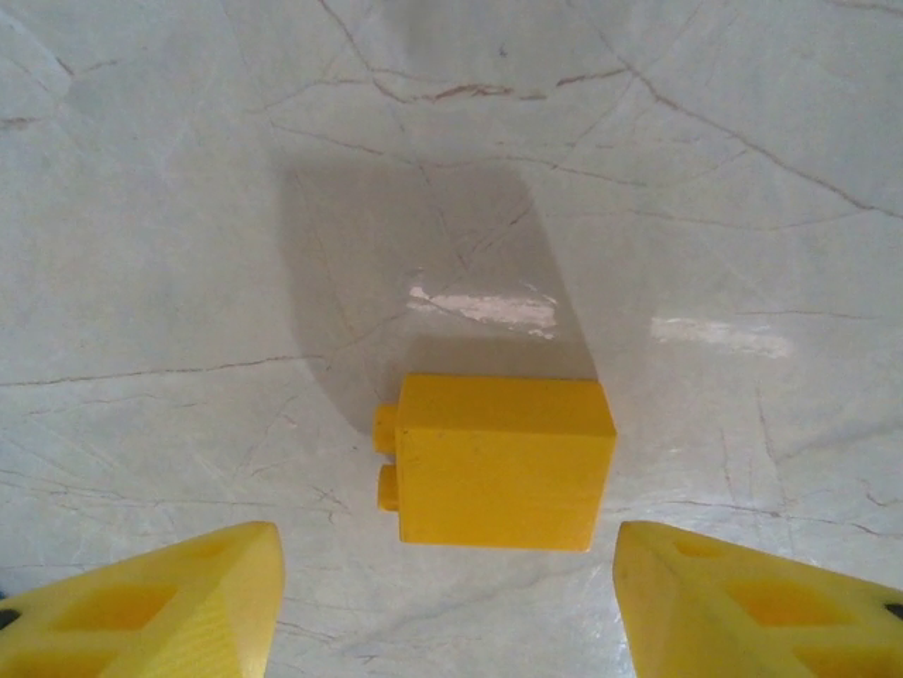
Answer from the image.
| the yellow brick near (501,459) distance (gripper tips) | 1.8 centimetres. |
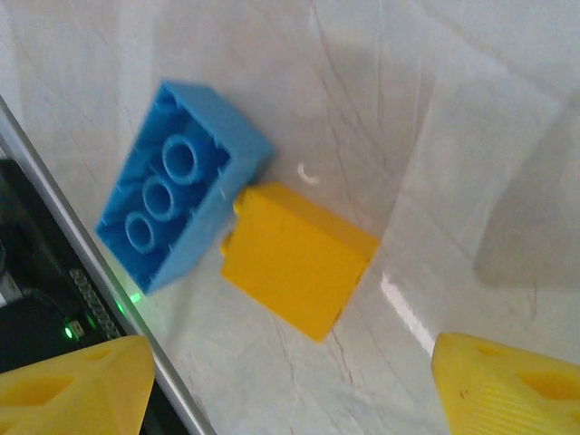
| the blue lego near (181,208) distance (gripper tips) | 5.4 centimetres. |
